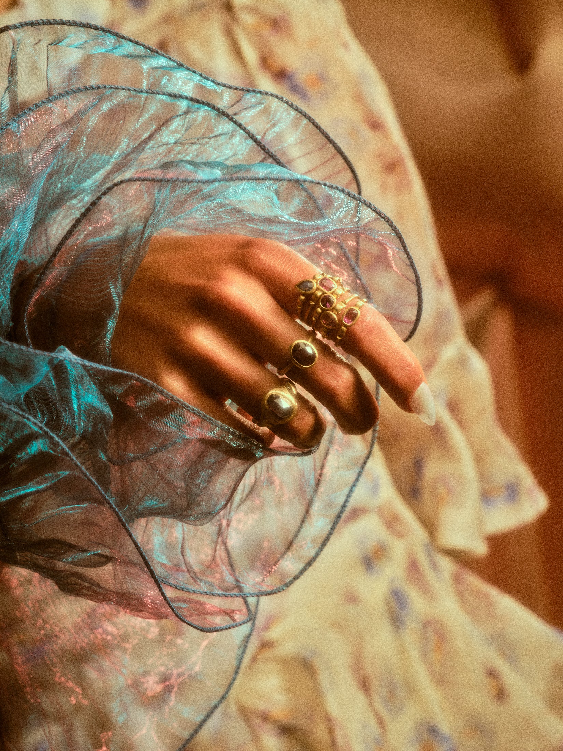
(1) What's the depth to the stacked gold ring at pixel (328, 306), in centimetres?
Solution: Approximately 29.0 cm.
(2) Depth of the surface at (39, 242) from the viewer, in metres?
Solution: The camera is 0.322 m from the surface at (39, 242).
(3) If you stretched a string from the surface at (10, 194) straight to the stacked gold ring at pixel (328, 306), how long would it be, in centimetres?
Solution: About 13.3 cm apart.
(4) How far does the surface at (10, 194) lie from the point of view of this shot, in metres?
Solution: I'd say 0.301 m.
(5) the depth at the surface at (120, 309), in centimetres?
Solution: Approximately 30.4 cm.
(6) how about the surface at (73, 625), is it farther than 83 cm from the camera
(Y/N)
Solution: N
